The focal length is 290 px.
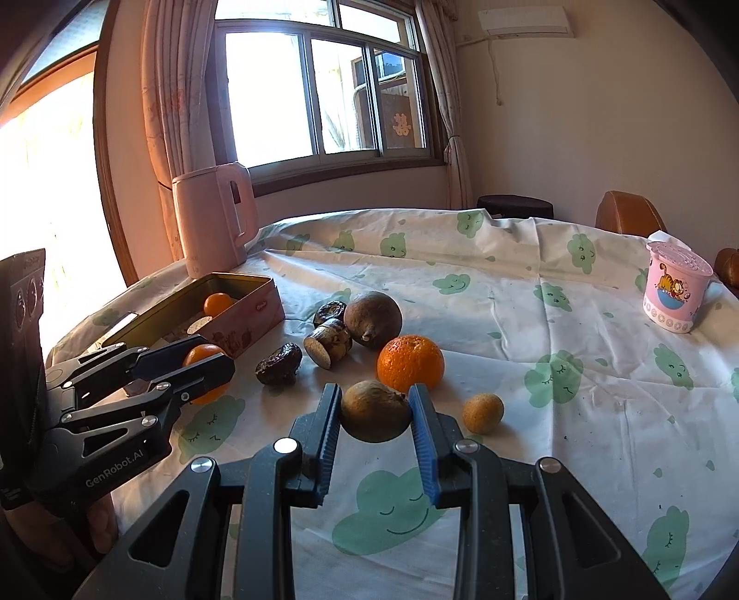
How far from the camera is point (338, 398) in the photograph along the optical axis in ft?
0.366

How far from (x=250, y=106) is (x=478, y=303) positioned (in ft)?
4.872

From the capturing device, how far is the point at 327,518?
0.122 meters

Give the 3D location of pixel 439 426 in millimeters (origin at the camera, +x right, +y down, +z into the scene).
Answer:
(23, 37, 89)

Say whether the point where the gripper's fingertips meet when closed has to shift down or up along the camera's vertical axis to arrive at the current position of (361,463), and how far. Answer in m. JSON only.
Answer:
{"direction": "down", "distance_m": 0.049}

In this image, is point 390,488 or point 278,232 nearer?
point 390,488

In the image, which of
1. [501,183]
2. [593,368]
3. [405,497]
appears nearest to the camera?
[405,497]

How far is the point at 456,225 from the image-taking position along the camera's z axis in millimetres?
402

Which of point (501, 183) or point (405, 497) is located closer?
point (405, 497)

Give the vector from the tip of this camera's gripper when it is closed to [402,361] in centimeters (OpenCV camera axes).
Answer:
(1.9, -0.8, 5.4)

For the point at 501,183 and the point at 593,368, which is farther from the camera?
the point at 501,183

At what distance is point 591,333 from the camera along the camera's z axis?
21.5cm

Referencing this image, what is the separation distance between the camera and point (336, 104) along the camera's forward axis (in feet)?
4.559

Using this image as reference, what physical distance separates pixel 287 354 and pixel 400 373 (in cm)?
9.0

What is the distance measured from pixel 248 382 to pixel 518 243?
367 millimetres

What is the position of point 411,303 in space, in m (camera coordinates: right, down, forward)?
(0.042, -0.016, 0.305)

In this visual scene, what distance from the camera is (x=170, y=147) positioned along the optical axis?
2.370ft

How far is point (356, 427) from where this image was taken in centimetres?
10.2

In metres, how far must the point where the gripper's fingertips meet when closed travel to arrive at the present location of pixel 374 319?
0.099

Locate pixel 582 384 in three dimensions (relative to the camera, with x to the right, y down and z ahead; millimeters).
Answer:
(158, 50, 167)

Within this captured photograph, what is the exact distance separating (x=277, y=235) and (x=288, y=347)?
0.381 meters

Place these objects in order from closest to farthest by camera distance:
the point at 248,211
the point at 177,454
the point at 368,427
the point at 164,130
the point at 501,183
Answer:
the point at 368,427
the point at 177,454
the point at 248,211
the point at 164,130
the point at 501,183

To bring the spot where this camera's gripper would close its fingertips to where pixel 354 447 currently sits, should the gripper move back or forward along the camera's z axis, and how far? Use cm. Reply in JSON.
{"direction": "forward", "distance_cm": 3.3}

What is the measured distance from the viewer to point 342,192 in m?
1.517

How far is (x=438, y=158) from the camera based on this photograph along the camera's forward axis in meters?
2.051

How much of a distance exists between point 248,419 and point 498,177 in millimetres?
2596

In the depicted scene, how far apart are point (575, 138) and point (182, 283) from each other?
8.435 feet
